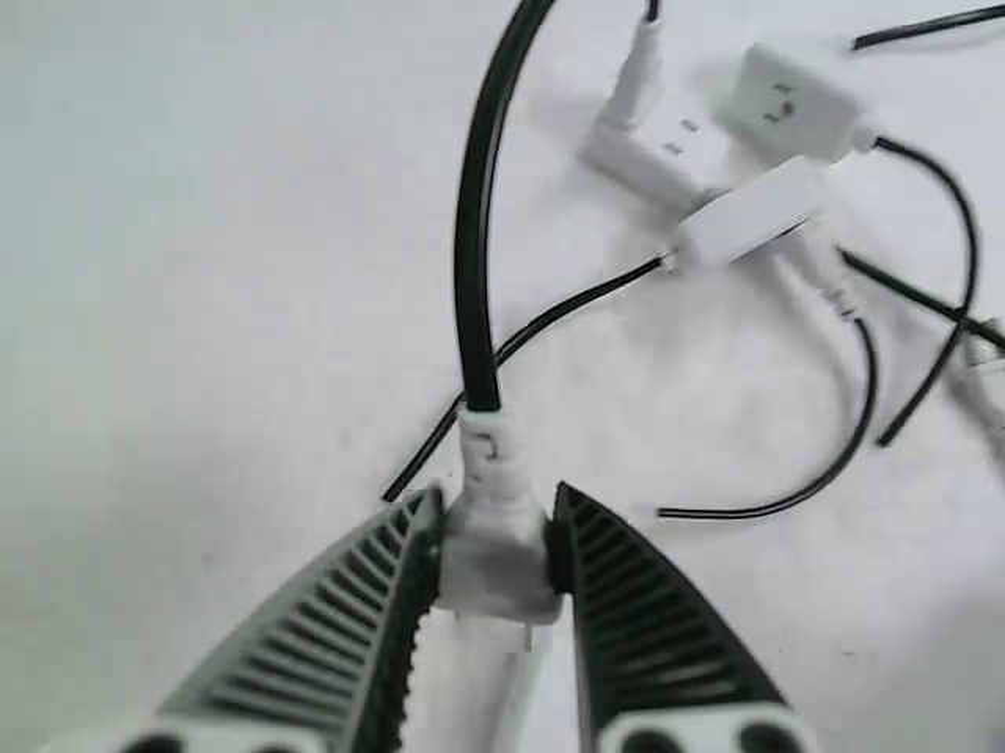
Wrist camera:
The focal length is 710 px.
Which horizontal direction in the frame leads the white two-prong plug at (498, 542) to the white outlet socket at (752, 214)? right
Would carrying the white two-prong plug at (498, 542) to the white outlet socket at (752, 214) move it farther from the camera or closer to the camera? farther
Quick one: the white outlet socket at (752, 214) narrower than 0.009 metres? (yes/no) no
